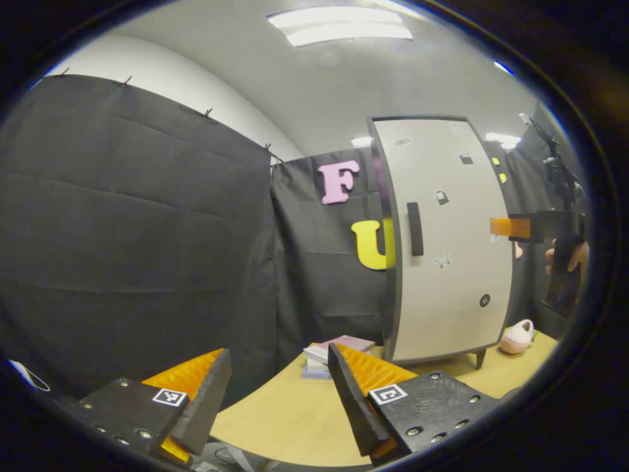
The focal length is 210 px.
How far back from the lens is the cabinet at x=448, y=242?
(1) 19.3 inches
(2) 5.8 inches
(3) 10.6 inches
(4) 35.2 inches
1
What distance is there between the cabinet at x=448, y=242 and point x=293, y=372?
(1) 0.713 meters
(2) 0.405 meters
1
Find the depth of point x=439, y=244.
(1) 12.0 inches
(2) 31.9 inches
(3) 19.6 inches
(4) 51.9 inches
3
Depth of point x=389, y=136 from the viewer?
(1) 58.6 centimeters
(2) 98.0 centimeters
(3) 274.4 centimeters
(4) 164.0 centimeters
1
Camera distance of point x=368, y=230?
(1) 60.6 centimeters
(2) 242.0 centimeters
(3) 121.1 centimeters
3
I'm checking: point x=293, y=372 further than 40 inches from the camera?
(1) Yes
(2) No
2
